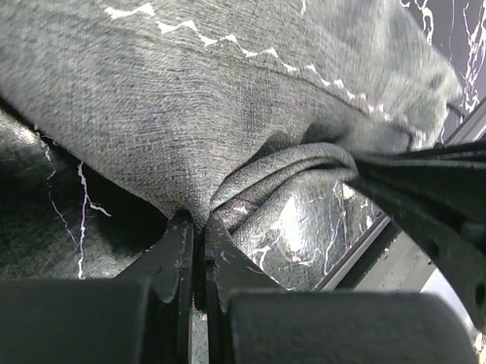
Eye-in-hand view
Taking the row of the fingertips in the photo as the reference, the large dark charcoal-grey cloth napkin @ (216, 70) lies above it.
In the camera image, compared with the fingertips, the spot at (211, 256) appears lower.
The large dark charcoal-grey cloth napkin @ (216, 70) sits 14.6 centimetres from the camera.
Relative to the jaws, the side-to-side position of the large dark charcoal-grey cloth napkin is 0.5 centimetres to the right.
